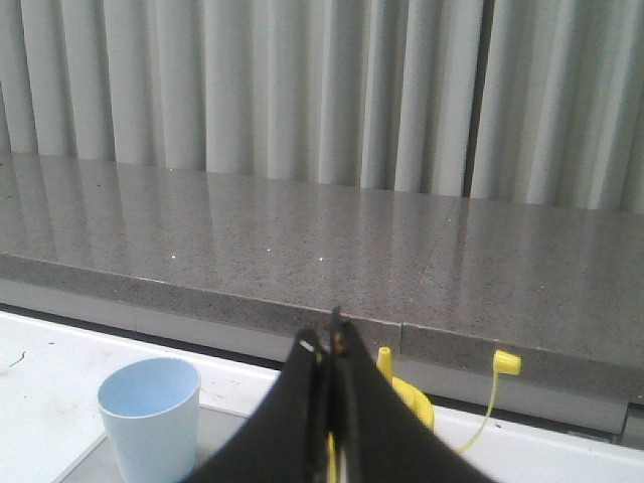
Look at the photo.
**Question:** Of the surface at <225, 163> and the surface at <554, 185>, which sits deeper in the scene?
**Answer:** The surface at <225, 163>.

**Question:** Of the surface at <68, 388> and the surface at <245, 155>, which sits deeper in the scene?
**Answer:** The surface at <245, 155>.

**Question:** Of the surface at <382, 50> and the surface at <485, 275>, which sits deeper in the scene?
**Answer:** The surface at <382, 50>.

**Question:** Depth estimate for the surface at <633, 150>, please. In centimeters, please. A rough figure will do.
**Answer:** 98 cm.

